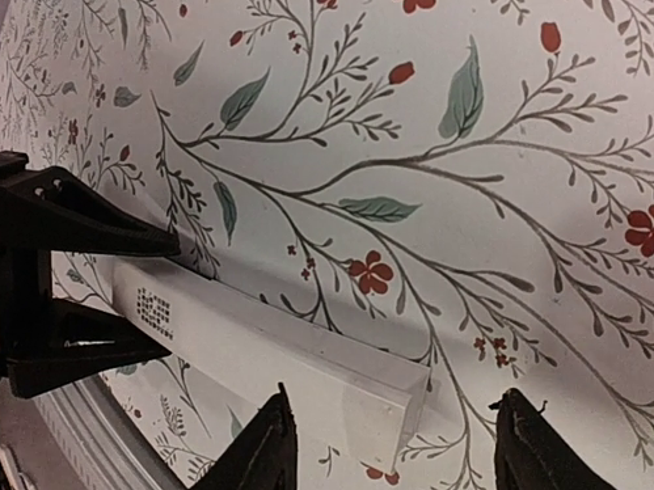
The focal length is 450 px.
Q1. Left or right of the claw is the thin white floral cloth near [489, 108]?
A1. right

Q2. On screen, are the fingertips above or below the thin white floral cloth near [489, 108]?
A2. below

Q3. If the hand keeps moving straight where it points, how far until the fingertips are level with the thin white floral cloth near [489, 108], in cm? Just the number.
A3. 6

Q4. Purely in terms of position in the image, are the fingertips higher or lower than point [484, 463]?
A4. higher

